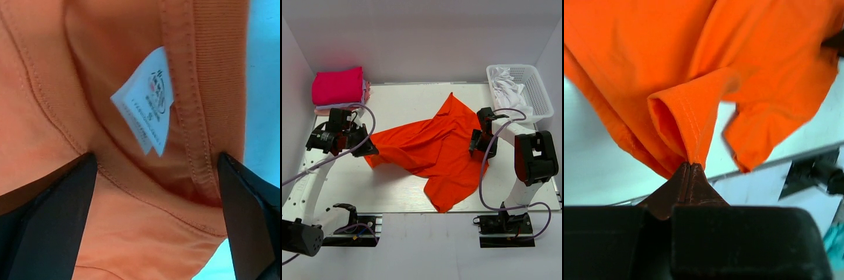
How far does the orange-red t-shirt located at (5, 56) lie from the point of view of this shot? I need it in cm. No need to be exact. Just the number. 12
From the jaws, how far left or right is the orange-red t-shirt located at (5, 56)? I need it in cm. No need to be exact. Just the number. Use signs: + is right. -6
